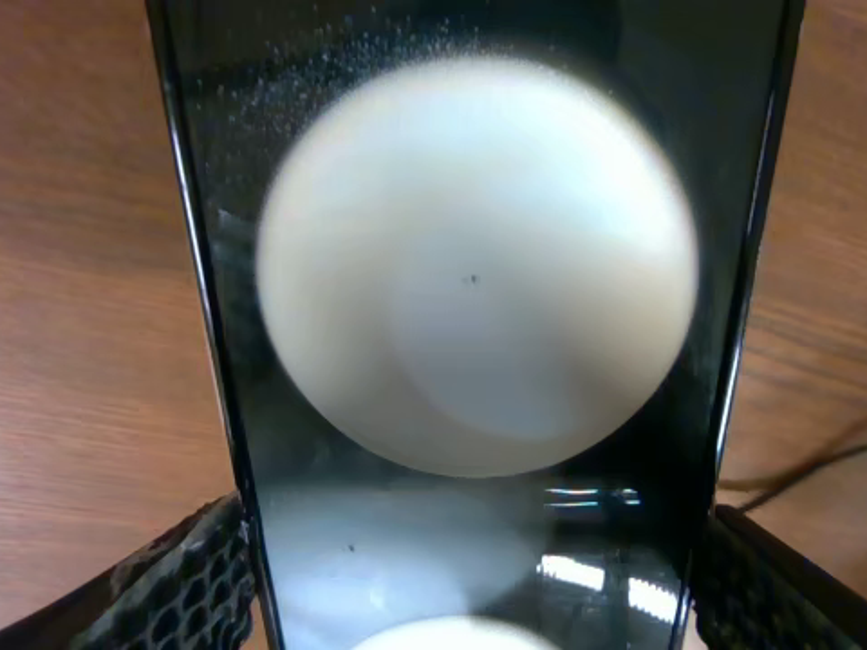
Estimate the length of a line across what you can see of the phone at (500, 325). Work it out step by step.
Actual span ≈ 7.3 cm
Edges: (206, 325), (743, 325)
Apparent span = 743 − 206 = 537 px
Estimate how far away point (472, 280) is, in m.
0.07
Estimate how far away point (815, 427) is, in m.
0.29
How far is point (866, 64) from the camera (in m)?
0.26
